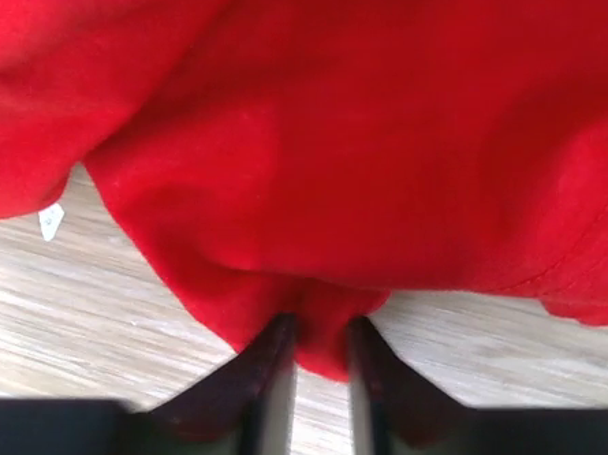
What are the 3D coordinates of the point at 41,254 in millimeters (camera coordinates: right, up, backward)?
(-84, -9, -174)

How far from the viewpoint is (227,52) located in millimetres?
120

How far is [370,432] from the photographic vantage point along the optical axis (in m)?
0.084

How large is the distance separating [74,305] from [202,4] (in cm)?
11.3

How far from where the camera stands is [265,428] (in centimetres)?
8.8

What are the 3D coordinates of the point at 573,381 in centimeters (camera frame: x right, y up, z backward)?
(7.1, -4.0, -13.4)

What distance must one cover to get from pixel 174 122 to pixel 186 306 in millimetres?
48

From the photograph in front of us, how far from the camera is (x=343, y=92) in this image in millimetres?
116

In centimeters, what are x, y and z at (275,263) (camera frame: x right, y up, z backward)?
(-0.7, -0.9, -13.1)

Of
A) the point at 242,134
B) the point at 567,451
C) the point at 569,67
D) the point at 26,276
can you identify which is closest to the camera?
the point at 567,451

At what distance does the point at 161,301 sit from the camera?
0.166 metres

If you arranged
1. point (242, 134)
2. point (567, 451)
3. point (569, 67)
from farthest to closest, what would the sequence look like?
point (242, 134) → point (569, 67) → point (567, 451)

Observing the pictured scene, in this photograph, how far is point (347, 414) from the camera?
0.527 ft

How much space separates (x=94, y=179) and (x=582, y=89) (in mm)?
113

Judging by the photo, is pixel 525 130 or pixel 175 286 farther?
pixel 175 286

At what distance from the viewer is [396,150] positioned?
0.117 m

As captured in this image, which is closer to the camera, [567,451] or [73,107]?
[567,451]

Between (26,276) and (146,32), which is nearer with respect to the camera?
(146,32)

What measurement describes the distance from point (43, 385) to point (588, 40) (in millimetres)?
204

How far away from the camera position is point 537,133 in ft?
0.340

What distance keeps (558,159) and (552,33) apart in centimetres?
2.4

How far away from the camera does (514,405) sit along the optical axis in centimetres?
14.2

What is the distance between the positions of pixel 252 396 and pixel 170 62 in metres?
0.071
